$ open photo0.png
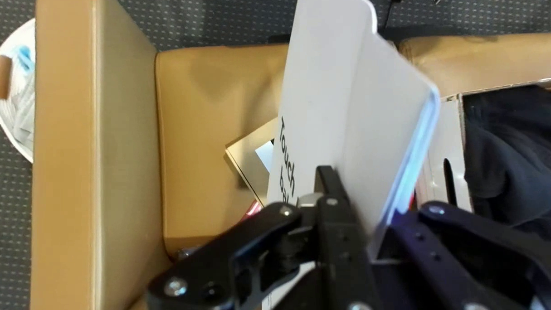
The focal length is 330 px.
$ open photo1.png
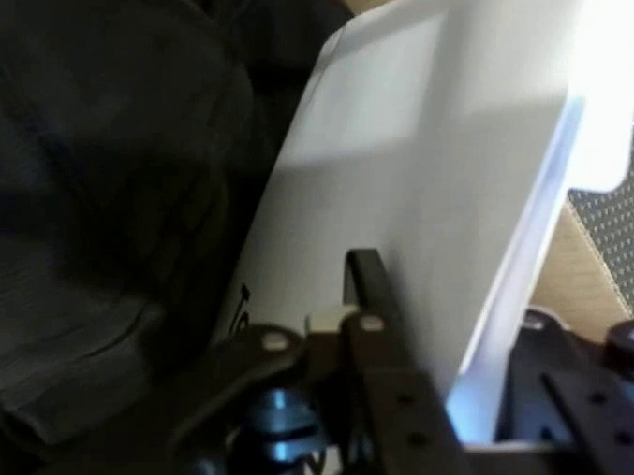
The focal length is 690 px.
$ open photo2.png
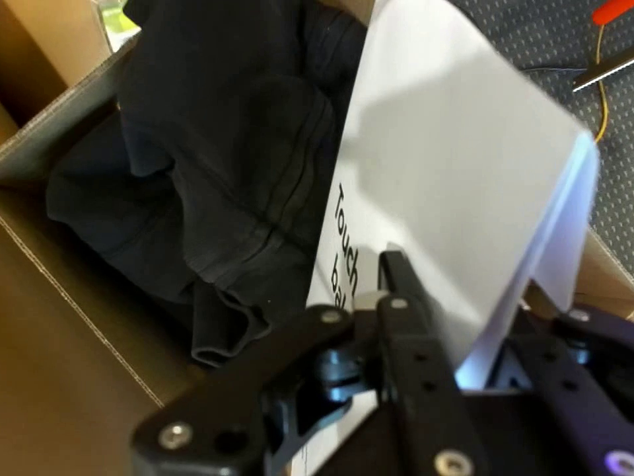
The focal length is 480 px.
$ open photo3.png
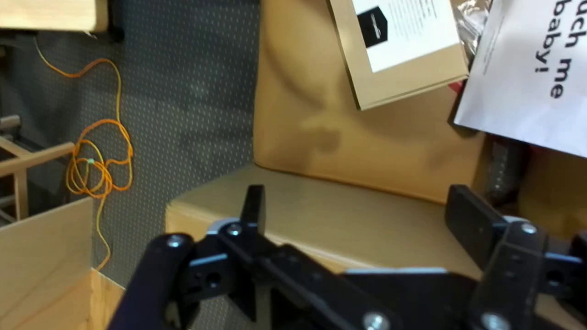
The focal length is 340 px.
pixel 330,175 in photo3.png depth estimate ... 66 centimeters
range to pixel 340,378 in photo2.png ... 12 centimeters
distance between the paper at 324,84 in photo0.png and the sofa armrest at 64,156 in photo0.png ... 44 centimeters
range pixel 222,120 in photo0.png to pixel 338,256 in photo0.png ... 69 centimeters
